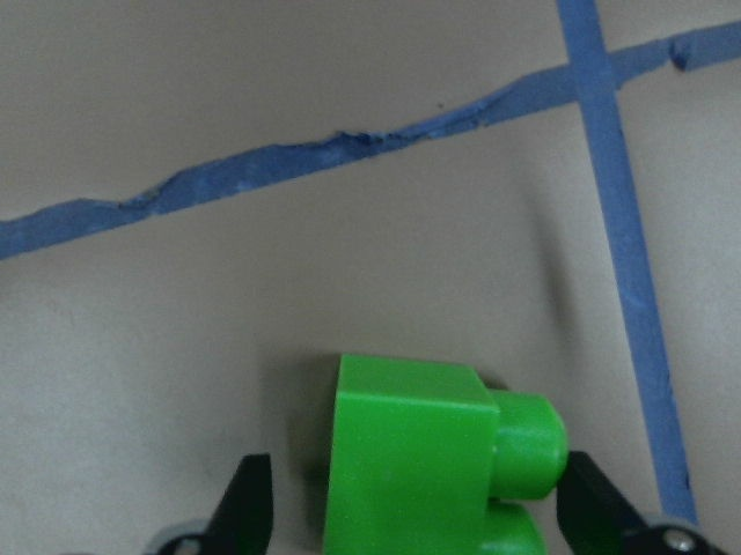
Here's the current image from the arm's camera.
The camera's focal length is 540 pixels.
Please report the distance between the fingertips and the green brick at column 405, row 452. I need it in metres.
about 0.040 meters
